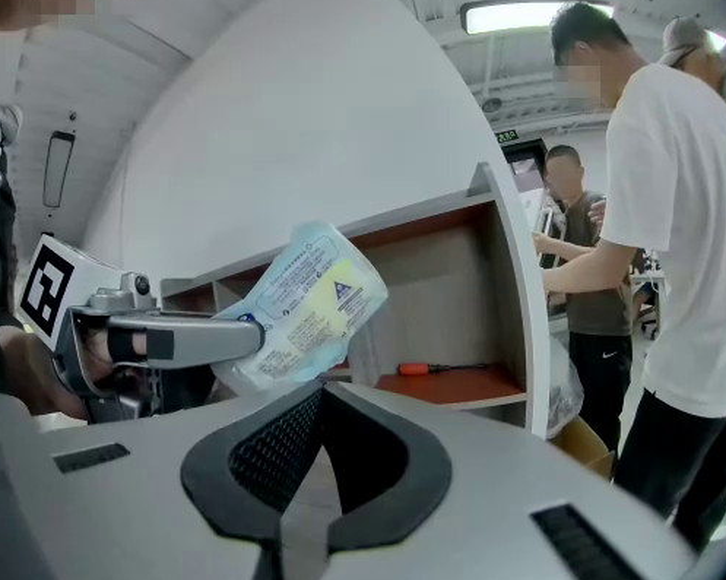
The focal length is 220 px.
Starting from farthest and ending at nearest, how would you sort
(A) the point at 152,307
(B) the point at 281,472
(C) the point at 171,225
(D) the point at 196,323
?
1. (C) the point at 171,225
2. (A) the point at 152,307
3. (D) the point at 196,323
4. (B) the point at 281,472

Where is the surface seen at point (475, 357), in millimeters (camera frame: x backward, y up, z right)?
(-402, -127, 213)

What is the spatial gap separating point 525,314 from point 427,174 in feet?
1.017

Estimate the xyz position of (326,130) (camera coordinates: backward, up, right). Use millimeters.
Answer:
(-462, 395, -79)

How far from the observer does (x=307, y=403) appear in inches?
3.68

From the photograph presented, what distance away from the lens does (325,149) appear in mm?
467

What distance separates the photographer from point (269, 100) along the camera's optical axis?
50.6 centimetres

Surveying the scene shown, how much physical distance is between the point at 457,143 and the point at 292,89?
50.4cm

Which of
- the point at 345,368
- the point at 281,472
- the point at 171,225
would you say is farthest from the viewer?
the point at 171,225

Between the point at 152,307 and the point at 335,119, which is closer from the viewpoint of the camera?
the point at 152,307

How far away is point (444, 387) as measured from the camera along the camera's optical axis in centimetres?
35.3

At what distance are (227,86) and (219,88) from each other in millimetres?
57

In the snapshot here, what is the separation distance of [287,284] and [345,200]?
371 mm

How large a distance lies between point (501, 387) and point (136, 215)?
167.2 cm

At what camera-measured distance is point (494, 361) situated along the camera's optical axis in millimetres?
391

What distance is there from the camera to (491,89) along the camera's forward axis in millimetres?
1492

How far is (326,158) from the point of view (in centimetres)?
46.7

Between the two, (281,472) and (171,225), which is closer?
(281,472)

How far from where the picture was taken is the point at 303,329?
0.488 ft

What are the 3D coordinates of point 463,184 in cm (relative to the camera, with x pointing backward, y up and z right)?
(-39.2, 19.8, 20.1)

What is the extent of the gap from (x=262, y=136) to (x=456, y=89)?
0.537 m

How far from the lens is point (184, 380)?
0.133 metres
